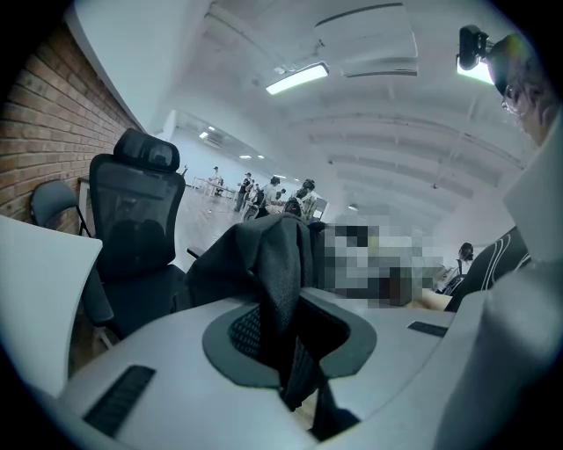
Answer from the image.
- depth reading for the spot at pixel [257, 300]: 8 cm.
- Distance (the spot at pixel [232, 117], the spot at pixel [245, 266]): 352 cm.
- direct distance the spot at pixel [213, 230]–the spot at pixel [325, 120]: 343 cm.
- measured depth of the spot at pixel [245, 266]: 9 cm.
- front-most of the spot at pixel [235, 311], the spot at pixel [325, 120]: The spot at pixel [235, 311].
- camera range to the spot at pixel [232, 117]: 240 cm.
- the spot at pixel [351, 129] z-depth: 243 cm.
